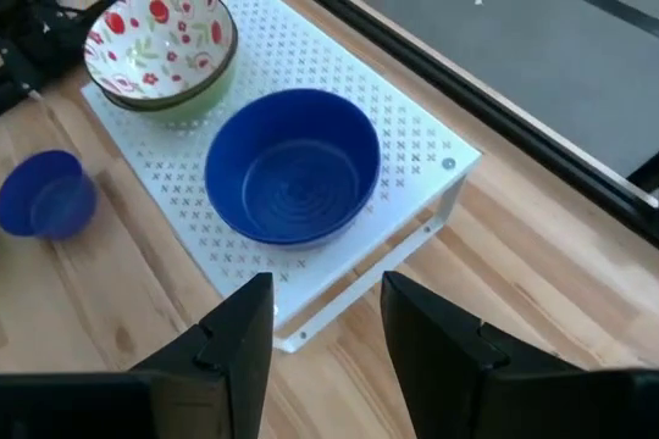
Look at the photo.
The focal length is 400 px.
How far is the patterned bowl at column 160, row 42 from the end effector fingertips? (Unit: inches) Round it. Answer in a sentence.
Measured at the fingertips, my distance to the patterned bowl at column 160, row 42 is 13 in.
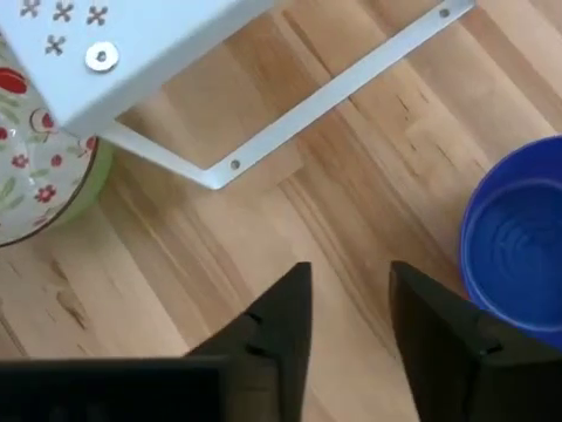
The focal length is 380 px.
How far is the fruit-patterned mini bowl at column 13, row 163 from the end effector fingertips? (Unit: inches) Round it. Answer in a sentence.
Measured at the fingertips, my distance to the fruit-patterned mini bowl at column 13, row 163 is 10 in.
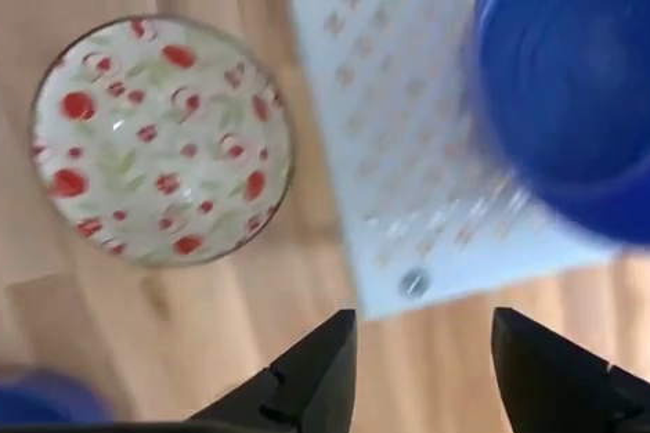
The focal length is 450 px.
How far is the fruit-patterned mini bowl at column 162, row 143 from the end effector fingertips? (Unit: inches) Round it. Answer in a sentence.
Measured at the fingertips, my distance to the fruit-patterned mini bowl at column 162, row 143 is 9 in.
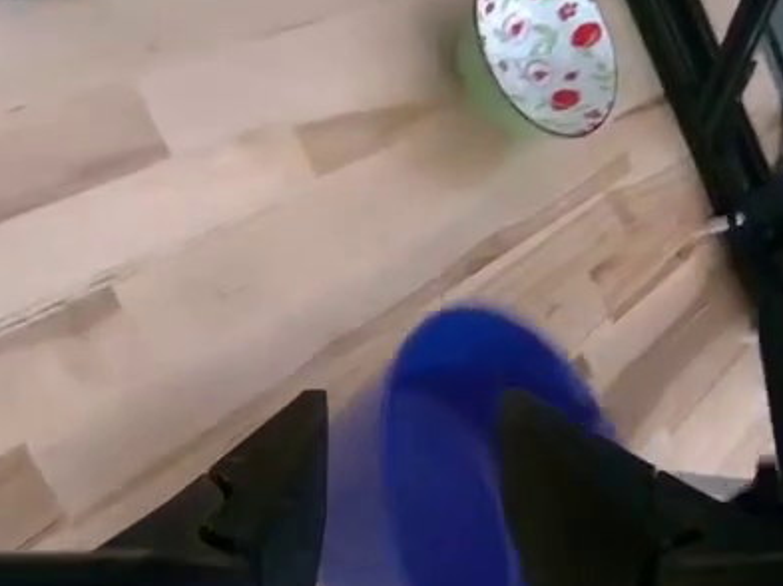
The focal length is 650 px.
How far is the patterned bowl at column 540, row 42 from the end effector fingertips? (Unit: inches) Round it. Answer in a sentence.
Measured at the fingertips, my distance to the patterned bowl at column 540, row 42 is 16 in.
